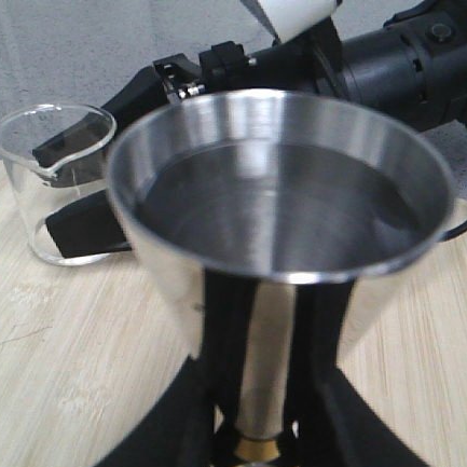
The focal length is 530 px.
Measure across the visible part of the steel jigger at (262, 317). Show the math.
Actual size ≈ 7.3 cm
Edge pixels: (262, 90), (262, 466)
Apparent size = 466 - 90 = 376 px
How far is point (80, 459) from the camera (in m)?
0.177
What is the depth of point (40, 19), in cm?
54.1
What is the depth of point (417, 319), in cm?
23.0
